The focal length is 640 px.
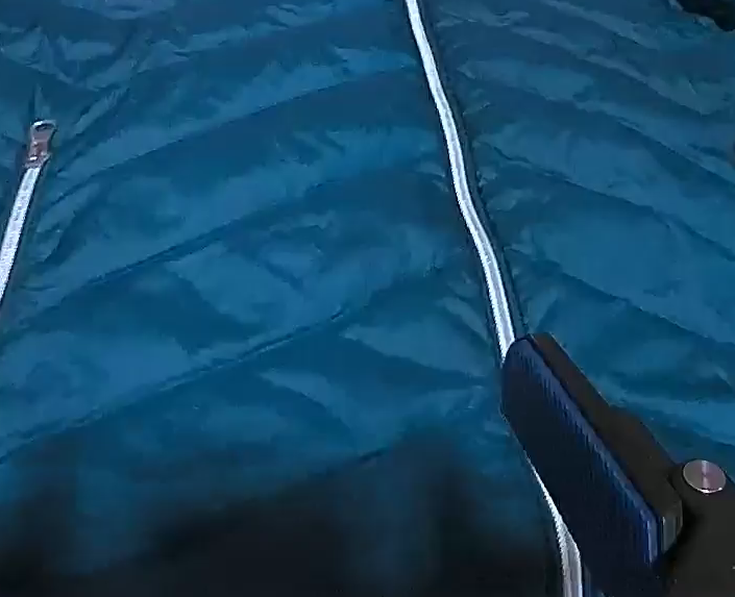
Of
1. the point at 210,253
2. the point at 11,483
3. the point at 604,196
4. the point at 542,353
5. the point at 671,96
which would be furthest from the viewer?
the point at 671,96

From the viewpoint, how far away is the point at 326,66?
0.285m

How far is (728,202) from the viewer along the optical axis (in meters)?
0.278

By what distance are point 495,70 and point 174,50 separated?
0.159 meters

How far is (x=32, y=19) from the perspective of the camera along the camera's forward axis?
0.928 ft

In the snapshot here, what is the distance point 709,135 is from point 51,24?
0.354 metres

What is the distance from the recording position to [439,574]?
183mm

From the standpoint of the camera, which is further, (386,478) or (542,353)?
(386,478)

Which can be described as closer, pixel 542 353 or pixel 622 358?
pixel 542 353

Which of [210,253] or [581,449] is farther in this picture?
[210,253]

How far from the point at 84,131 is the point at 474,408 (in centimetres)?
19.4

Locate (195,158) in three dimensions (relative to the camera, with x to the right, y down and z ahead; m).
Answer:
(-0.068, -0.055, 0.246)

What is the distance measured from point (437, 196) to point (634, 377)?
10.7 centimetres

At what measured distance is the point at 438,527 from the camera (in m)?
0.190

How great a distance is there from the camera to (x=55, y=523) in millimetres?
172

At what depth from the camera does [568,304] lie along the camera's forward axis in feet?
0.785

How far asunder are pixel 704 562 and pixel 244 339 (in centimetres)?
17.1

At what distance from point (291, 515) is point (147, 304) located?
3.43 inches

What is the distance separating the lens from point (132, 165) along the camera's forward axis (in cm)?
24.2

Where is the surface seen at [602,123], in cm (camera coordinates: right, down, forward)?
(11.6, -7.8, 29.0)

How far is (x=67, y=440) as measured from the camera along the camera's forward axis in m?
0.187

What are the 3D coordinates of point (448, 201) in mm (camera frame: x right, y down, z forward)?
(33, -38, 256)

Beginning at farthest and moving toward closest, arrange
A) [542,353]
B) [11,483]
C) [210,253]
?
[210,253], [11,483], [542,353]
